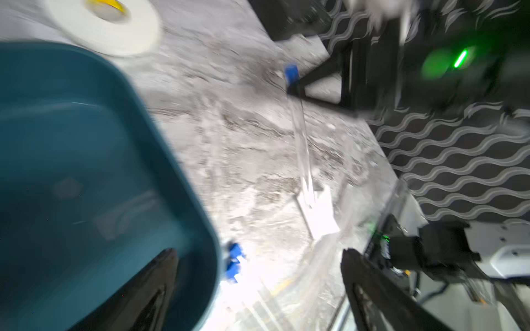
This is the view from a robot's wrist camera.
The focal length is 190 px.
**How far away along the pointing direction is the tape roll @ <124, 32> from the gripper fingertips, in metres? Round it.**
Approximately 0.22 metres.

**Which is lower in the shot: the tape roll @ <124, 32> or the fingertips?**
The fingertips.

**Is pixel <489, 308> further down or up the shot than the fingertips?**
Down.

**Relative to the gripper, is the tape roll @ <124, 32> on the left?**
Yes.

